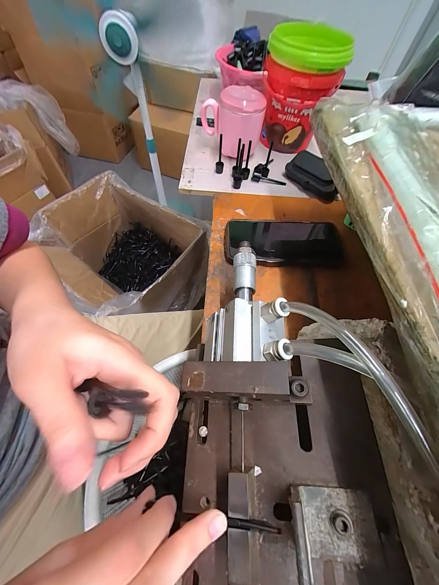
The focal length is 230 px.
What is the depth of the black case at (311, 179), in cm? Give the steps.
Endpoints: (288, 162), (335, 199)
Actual size: about 10.3 cm
Size in the image = sqrt((335 - 288)^2 + (199 - 162)^2) = 60 px
Depth = focal length * actual size / size in the image = 230 * 10.3 / 60 = 39.5 cm
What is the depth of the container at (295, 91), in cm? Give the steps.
Endpoints: (312, 21), (294, 153)
Actual size: about 24.8 cm
Size in the image = sqrt((312 - 294)^2 + (153 - 21)^2) = 133 px
Depth = focal length * actual size / size in the image = 230 * 24.8 / 133 = 42.9 cm
